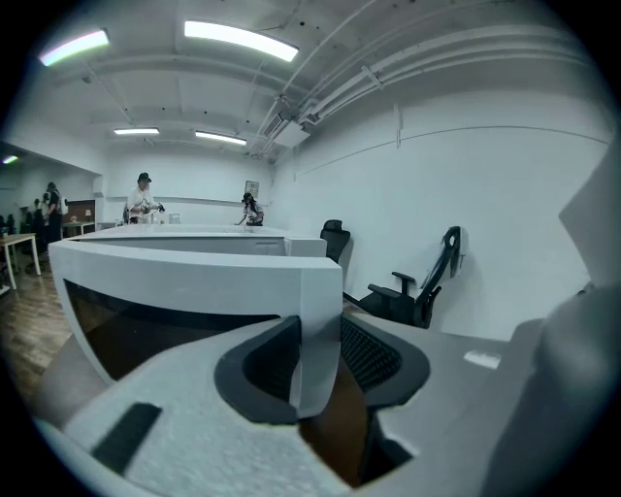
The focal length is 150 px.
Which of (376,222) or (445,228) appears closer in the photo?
(445,228)

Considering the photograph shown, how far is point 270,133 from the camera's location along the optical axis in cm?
258.4

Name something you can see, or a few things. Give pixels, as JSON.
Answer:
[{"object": "door", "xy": [195, 282]}]

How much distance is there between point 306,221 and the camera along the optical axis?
9.626 ft

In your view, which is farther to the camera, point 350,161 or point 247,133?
point 247,133

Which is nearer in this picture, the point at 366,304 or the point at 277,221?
the point at 366,304

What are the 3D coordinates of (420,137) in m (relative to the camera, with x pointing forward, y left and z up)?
(1.146, -1.139, 1.174)

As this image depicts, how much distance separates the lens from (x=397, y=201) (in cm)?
145.2

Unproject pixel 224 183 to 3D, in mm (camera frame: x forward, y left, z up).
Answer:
(3859, 2721, 1908)

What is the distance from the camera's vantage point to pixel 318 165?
2.597m

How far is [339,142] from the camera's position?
2.143 metres

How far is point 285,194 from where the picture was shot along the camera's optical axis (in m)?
3.740

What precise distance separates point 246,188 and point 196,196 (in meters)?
1.555

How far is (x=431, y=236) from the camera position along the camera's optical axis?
1.177 meters

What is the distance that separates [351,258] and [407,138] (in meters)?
1.658

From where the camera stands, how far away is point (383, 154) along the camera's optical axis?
5.040 feet

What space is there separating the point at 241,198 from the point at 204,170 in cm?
141.4

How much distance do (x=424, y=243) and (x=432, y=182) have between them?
598 mm
